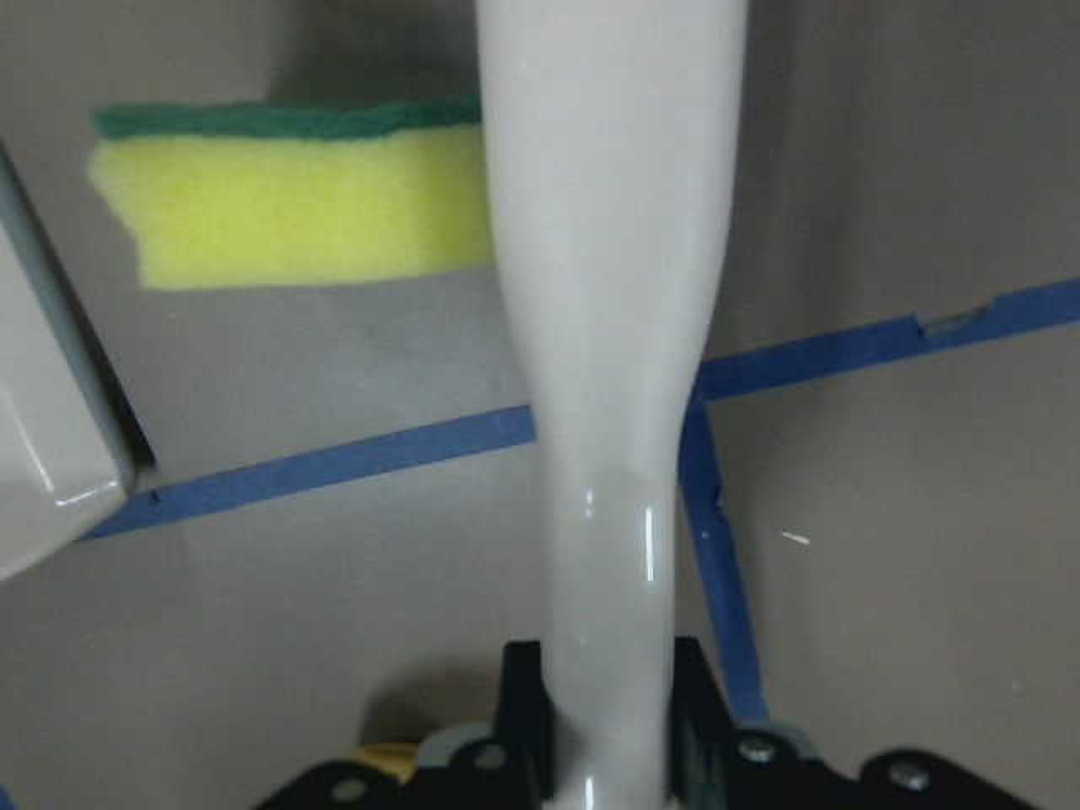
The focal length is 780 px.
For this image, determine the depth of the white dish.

19.6 centimeters

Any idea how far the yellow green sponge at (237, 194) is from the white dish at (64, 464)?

9.9 centimeters

